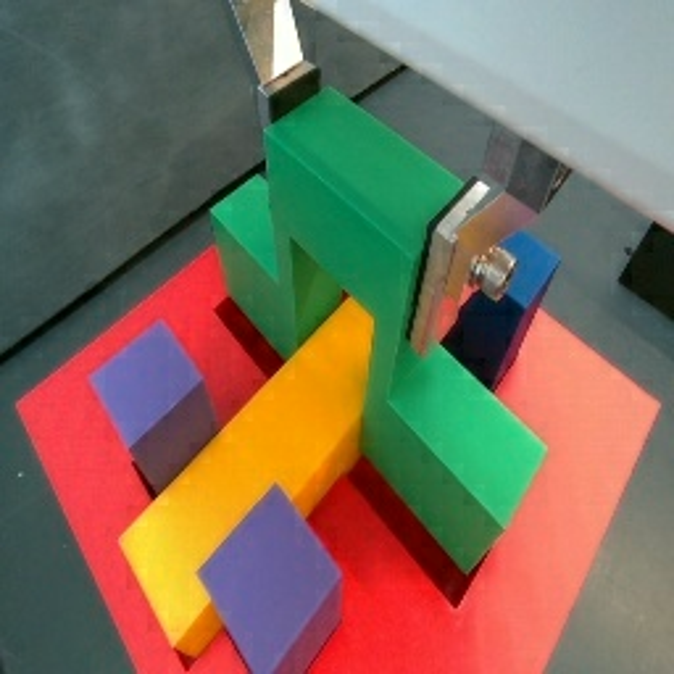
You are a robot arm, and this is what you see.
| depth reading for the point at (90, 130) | 0.300 metres. |
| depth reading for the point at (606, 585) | 0.216 metres. |
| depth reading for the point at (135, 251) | 0.320 metres. |
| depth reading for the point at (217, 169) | 0.350 metres. |
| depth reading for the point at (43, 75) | 0.284 metres. |
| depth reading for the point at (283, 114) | 0.144 metres. |
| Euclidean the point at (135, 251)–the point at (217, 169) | 0.085 metres. |
